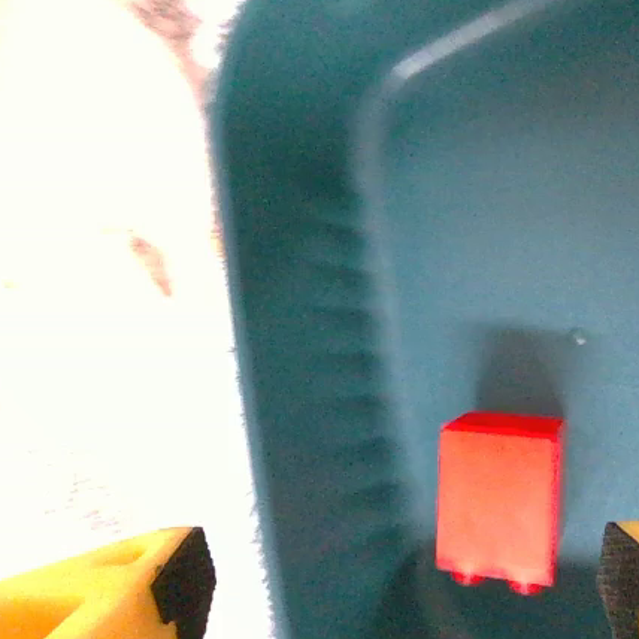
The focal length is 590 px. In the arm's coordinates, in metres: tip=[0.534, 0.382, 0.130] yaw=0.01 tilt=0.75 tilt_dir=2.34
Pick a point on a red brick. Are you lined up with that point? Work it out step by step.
Red brick: pixel (500, 497)
Going straight down, the gripper lands at: (553, 480)
Offset right in the image ≈ -0.014 m
Offset up in the image ≈ -0.006 m
Image right, in the arm's axes = (cos(yaw), sin(yaw)) = (cos(0.01), sin(0.01)) = (1.000, 0.010)
Image up, in the arm's axes = (-sin(yaw), cos(yaw)) = (-0.010, 1.000)
Move = offset right × image right + offset up × image up = -0.014 × (1.000, 0.010) + (-0.006) × (-0.010, 1.000) = (-0.014, -0.006) m
Goal = tip + move = (0.534, 0.382) + (-0.014, -0.006) = (0.520, 0.376) m
Length of the move = √((-0.014)² + (-0.006)²) = 0.015 m
Lined up (within 0.02 m)? 0.015 < 0.02, so yes
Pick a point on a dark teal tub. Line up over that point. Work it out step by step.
Dark teal tub: pixel (306, 345)
Going straight down, the gripper lands at: (553, 480)
Offset right in the image ≈ -0.077 m
Offset up in the image ≈ 0.039 m
Image right, in the arm's axes = (cos(yaw), sin(yaw)) = (cos(0.01), sin(0.01)) = (1.000, 0.010)
Image up, in the arm's axes = (-sin(yaw), cos(yaw)) = (-0.010, 1.000)
Move = offset right × image right + offset up × image up = -0.077 × (1.000, 0.010) + 0.039 × (-0.010, 1.000) = (-0.077, 0.038) m
Goal = tip + move = (0.534, 0.382) + (-0.077, 0.038) = (0.457, 0.420) m
Length of the move = √((-0.077)² + 0.038²) = 0.086 m
Already lined up (within 0.02 m)? 0.086 ≥ 0.02, so no
